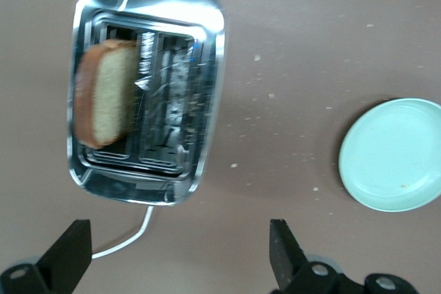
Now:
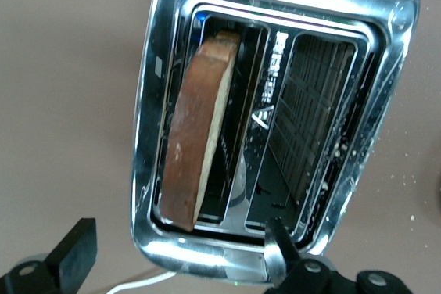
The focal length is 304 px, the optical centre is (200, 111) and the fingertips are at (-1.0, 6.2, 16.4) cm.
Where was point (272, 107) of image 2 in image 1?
[148, 77]
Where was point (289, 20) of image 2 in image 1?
[152, 26]
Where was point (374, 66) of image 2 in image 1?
[204, 51]
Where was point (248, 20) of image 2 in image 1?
[130, 27]
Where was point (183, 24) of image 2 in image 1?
[93, 30]
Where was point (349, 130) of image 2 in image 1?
[195, 90]
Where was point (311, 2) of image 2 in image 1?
[161, 15]
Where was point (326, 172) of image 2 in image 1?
[184, 120]
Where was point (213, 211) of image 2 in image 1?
[122, 151]
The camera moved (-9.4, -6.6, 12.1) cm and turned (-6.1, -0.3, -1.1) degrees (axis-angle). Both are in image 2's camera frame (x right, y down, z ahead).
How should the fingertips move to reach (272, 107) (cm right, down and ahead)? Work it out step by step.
In image 1: (148, 77)
Lens distortion: small
With the camera's turn undone = (148, 77) rotated by (6.1, 0.3, 1.1) degrees = (150, 43)
Parallax in x = 150 - 272 = -122 px
Pixels from centre = 150 - 200 = -50 px
Depth = (focal length * move right - pixels from centre * move ahead) / parallax = (304 * (-9.4) - (-50) * 12.1) / (-122) = (-2857.6 - (-605)) / (-122) = -2252.6 / (-122) = 18.5 cm
Right of the camera = (x - centre x) * depth / focal length = (272 - 200) * 18.5 / 304 = 4.4 cm
Down from the camera = (y - centre y) * depth / focal length = (107 - 111) * 18.5 / 304 = -0.2 cm
Offset = (right, down, depth) - fingertips = (4.4, -0.2, 18.5) - (-1.0, 6.2, 16.4) = (5.4, -6.4, 2.1) cm
Between the fingers? no
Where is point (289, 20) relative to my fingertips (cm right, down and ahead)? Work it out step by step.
In image 1: (152, 26)
Lens distortion: small
With the camera's turn undone = (152, 26) rotated by (6.1, 0.3, 1.1) degrees = (154, -11)
Parallax in x = 154 - 289 = -135 px
Pixels from centre = 154 - 200 = -46 px
Depth = (focal length * move right - pixels from centre * move ahead) / parallax = (304 * (-9.4) - (-46) * 12.1) / (-135) = (-2857.6 - (-556.6)) / (-135) = -2301 / (-135) = 17.0 cm
Right of the camera = (x - centre x) * depth / focal length = (289 - 200) * 17.0 / 304 = 5.0 cm
Down from the camera = (y - centre y) * depth / focal length = (20 - 111) * 17.0 / 304 = -5.1 cm
Offset = (right, down, depth) - fingertips = (5.0, -5.1, 17.0) - (-1.0, 6.2, 16.4) = (6.0, -11.3, 0.6) cm
Between the fingers? no
